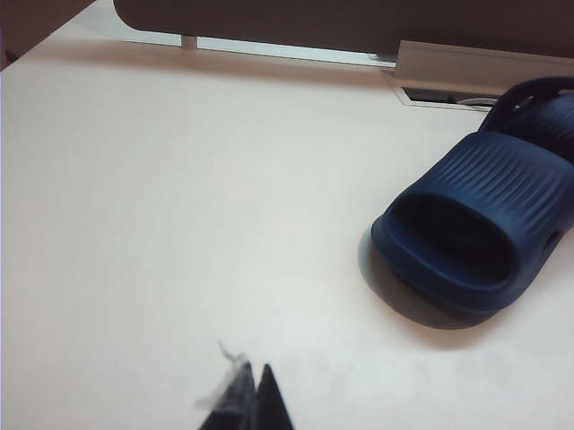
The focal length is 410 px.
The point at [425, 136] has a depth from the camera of 48.8 centimeters.
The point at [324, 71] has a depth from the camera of 63.5 centimeters.
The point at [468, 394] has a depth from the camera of 22.9 centimeters.
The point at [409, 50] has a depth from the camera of 61.7 centimeters.
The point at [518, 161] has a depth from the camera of 29.9 centimeters.
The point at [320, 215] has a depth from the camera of 34.3 centimeters.
